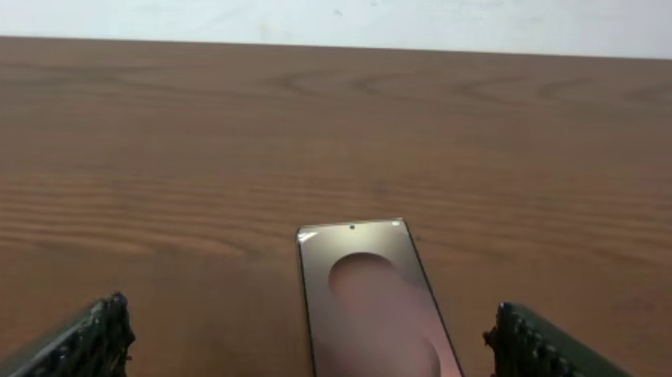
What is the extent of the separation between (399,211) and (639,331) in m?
0.165

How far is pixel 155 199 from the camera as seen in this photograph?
1.185 feet

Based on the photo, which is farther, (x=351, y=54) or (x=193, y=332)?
(x=351, y=54)

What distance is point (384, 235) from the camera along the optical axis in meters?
0.332

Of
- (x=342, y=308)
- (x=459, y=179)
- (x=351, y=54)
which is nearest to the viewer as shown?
(x=342, y=308)

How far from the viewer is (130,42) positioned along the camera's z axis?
1.874ft

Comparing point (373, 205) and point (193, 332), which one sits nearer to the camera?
point (193, 332)

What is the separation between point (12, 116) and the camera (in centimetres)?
43.6

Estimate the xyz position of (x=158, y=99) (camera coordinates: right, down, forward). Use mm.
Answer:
(-175, -88, 472)

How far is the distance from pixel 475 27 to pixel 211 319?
47.3cm

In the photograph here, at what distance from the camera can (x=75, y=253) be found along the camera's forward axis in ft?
1.038

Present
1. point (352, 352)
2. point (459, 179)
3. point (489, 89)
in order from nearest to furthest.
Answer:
point (352, 352), point (459, 179), point (489, 89)

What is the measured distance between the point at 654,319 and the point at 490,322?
0.336 feet

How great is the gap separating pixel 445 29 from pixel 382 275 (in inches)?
15.28

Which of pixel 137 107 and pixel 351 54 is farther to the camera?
pixel 351 54

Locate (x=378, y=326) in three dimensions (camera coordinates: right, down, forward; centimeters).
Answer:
(2.3, 7.6, 27.8)

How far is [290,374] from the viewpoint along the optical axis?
26.3 centimetres

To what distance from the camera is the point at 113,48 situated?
558 millimetres

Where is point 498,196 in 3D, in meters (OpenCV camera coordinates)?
(0.127, 0.005, 0.389)

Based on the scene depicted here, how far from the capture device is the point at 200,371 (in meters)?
0.261

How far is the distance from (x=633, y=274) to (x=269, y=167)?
0.893ft

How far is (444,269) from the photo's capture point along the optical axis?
0.326 m
